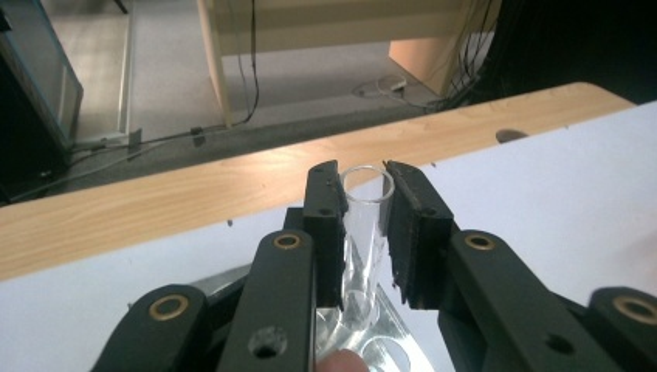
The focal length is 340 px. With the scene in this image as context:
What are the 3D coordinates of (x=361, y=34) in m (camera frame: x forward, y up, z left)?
(1.514, 0.682, -0.151)

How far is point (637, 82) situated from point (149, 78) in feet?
7.056

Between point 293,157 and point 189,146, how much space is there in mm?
1212

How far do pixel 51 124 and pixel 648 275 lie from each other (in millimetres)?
1521

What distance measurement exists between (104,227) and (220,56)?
1223 millimetres

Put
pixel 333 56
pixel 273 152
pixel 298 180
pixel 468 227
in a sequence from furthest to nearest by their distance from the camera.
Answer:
pixel 333 56, pixel 273 152, pixel 298 180, pixel 468 227

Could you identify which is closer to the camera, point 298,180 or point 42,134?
point 298,180

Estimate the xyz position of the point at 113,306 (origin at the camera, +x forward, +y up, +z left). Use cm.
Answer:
(21.2, -7.6, 13.6)

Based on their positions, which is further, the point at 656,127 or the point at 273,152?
the point at 656,127

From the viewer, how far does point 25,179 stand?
117.2cm

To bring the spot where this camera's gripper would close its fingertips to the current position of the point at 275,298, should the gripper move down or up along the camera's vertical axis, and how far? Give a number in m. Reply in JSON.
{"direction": "down", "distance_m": 0.017}

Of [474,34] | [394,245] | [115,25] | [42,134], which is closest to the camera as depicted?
[394,245]

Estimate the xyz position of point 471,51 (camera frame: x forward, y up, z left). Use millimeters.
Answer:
(1718, 688, -737)

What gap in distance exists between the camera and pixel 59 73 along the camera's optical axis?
4.407 ft

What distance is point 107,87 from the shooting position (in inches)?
70.74

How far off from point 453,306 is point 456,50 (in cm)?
184.7

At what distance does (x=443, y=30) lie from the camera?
1.642 m

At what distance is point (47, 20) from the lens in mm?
1346

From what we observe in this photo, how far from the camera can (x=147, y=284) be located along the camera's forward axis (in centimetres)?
22.4

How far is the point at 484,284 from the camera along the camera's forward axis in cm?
6.0

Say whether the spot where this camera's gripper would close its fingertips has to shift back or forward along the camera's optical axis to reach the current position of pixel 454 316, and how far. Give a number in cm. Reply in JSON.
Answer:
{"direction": "back", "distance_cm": 3.6}

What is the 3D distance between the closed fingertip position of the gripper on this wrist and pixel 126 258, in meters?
0.205

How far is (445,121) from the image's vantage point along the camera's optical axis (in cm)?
43.6

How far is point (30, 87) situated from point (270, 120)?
0.866 m

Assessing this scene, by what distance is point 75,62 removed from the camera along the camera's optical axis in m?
1.988

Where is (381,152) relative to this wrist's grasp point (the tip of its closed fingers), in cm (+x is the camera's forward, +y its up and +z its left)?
(26.8, 3.9, -5.1)

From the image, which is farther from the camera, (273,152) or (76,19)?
(76,19)
